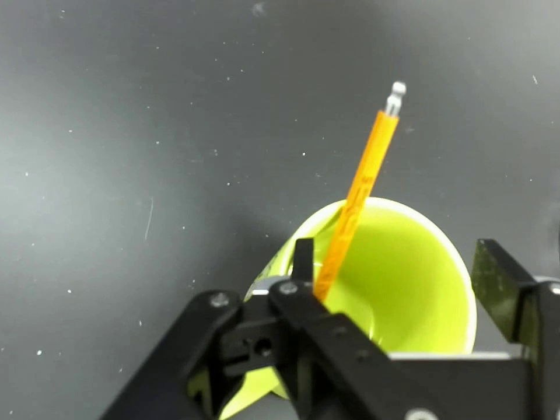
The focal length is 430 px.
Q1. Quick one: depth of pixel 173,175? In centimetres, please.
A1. Close to 26.5 cm.

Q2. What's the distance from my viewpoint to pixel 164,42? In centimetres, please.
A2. It's about 29.8 cm away.

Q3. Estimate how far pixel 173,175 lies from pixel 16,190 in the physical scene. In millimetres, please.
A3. About 80 mm, straight-line.

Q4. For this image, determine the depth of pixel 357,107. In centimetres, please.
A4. About 32.1 cm.

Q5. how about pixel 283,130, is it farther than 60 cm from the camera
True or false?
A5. False

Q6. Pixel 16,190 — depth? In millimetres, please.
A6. Close to 240 mm.

